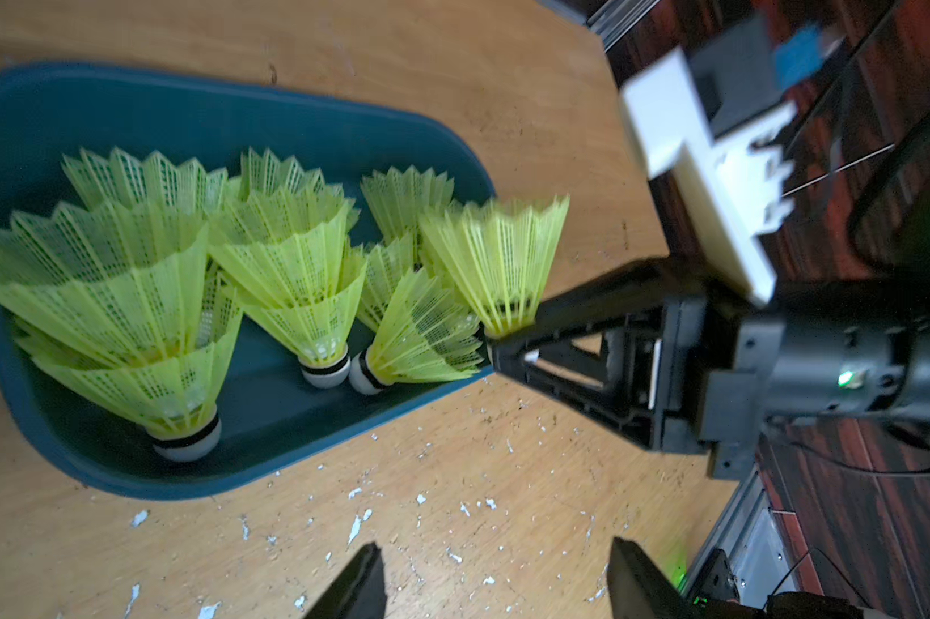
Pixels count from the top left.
The lateral correction needed for the teal box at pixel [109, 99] is to the left.
The horizontal and vertical correction to target the shuttlecocks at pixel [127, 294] is 4.4 in left and 1.9 in up.
Along where the gripper points, the separation between its tips and the shuttlecocks is 1.9 in.
Only counting the approach direction, the teal box is forward of the fingertip plane by 4.7 in.
